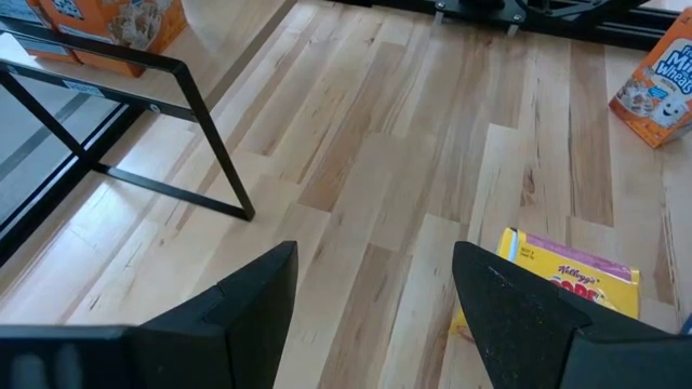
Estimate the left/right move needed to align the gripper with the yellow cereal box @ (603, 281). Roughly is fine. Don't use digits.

right twelve centimetres

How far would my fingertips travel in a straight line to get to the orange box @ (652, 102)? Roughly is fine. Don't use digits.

forty-three centimetres

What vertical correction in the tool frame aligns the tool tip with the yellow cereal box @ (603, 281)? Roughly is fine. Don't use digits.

down five centimetres

